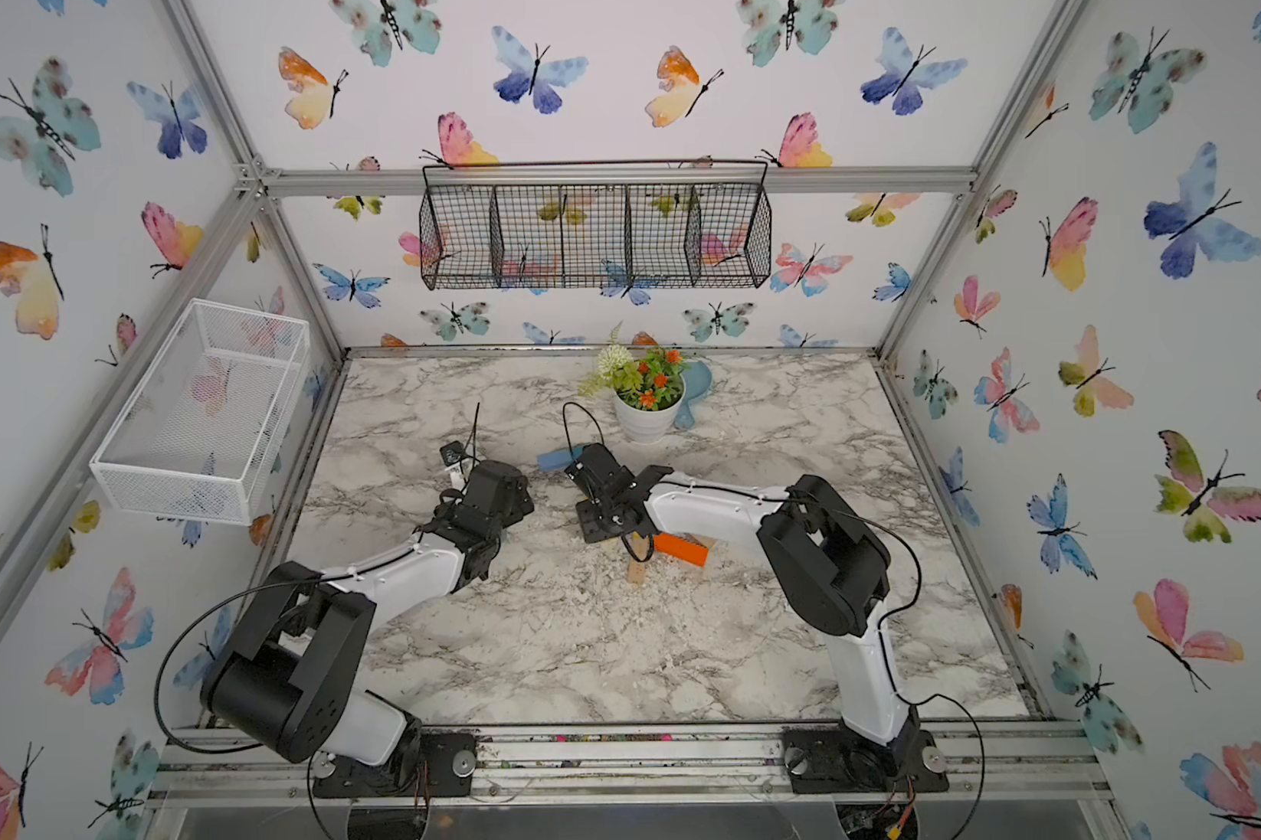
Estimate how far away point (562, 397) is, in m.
1.17
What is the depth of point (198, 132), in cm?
84.8
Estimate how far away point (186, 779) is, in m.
0.74
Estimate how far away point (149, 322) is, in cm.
72.4
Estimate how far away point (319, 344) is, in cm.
120.5
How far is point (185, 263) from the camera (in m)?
0.81
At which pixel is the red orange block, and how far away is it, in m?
(697, 554), 0.938 m
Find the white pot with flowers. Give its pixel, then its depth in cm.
(650, 386), 99.3 cm
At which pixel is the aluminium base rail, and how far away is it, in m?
(551, 757), 0.767 m
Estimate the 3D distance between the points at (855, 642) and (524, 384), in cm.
79.1
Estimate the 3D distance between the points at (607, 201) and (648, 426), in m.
0.40
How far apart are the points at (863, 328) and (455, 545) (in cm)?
100.3
